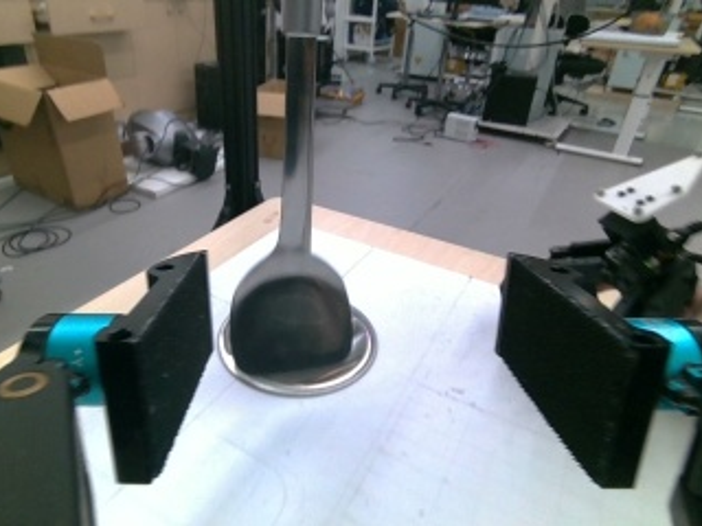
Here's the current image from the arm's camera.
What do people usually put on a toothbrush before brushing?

Toothpaste

need distance pixel column 479, row 505 to pixel column 165, row 27
I need it in meters. Leave out the unit.

3.14

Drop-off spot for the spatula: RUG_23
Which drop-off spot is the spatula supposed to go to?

RUG_23

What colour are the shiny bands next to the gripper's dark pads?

They are a bright turquoise blue.

pixel column 374, row 66 further from lens than the spot at column 290, row 318
(yes/no)

yes

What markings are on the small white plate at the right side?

Several small dark dots

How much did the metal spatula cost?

I can't tell the spatula's price from a photo.

